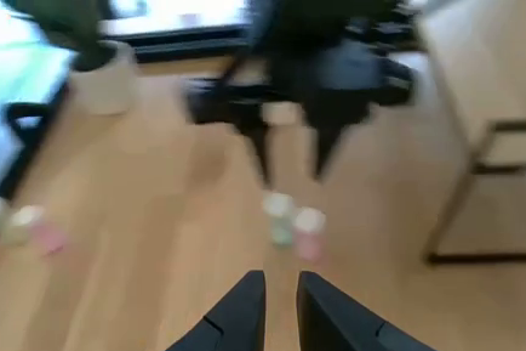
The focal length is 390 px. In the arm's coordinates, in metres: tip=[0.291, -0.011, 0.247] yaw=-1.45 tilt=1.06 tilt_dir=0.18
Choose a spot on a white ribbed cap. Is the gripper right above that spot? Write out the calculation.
White ribbed cap: pixel (309, 220)
Where the gripper would land: below the image
Error right in the image: about 0.027 m
Error up in the image: about 0.185 m
Image right, in the arm's axes = (cos(yaw), sin(yaw)) = (cos(-1.45), sin(-1.45)) = (0.121, -0.993)
Image up, in the arm's axes = (-sin(yaw), cos(yaw)) = (0.993, 0.121)
Move = error right * image right + error up * image up = 0.027 * (0.121, -0.993) + 0.185 * (0.993, 0.121) = (0.187, -0.004) m
Target = tip + move = (0.291, -0.011) + (0.187, -0.004) = (0.478, -0.015) m
Distance to move = sqrt(0.187^2 + (-0.004)^2) = 0.187 m
Lined up (within 0.02 m)? 0.187 >= 0.02, so no
